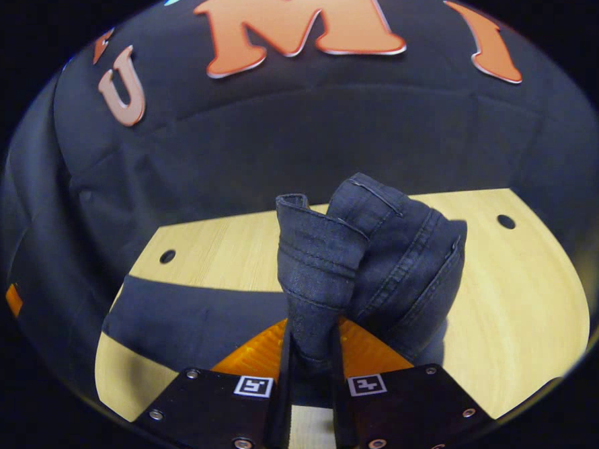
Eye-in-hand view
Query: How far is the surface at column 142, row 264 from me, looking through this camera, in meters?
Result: The depth is 0.514 m.
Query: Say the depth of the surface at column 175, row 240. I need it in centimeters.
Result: The depth is 57.2 cm.
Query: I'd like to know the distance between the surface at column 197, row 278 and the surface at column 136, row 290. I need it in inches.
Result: 7.6 in or so.
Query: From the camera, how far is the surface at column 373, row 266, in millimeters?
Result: Around 127 mm.
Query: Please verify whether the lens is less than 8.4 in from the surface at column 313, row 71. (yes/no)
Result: no
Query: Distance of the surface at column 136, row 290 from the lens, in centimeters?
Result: That's 40.1 cm.
